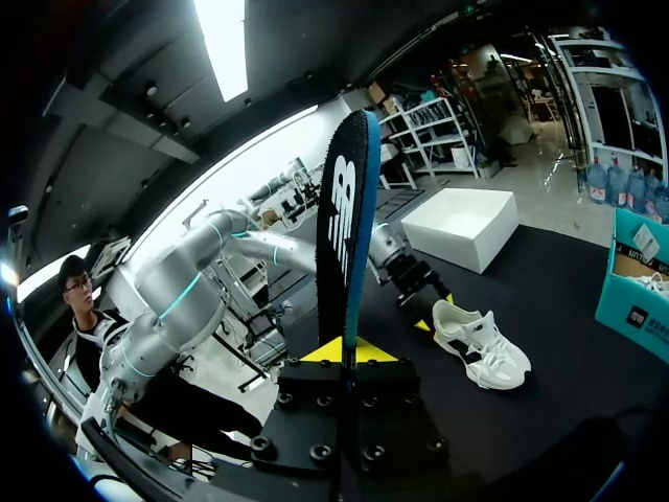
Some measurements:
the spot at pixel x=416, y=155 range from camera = 172.0 inches.
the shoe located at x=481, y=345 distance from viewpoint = 14.3 inches.
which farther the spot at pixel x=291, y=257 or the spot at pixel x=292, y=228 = The spot at pixel x=292, y=228.
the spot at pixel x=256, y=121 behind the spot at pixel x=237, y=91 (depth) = 84.0 inches.
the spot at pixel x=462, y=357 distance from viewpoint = 16.2 inches.
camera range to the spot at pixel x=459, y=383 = 15.4 inches.
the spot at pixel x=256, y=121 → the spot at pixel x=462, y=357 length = 197.6 inches.
